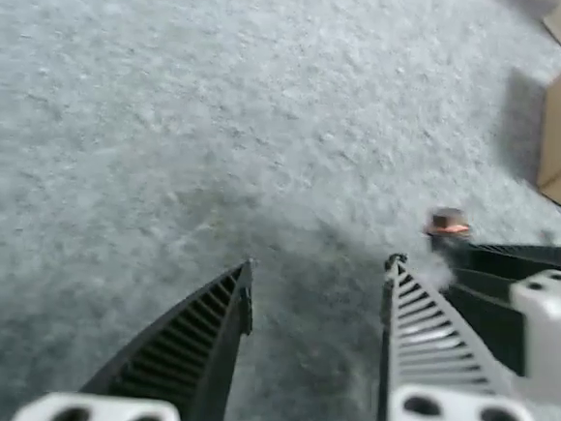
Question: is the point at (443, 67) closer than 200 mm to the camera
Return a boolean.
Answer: false

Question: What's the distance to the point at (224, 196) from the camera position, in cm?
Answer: 22.7 cm

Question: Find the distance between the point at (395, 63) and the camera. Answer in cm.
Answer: 34.9 cm

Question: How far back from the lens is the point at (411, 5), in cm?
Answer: 41.5 cm

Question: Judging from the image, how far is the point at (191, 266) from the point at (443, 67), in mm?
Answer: 285 mm

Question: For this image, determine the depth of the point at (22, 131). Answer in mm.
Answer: 213 mm

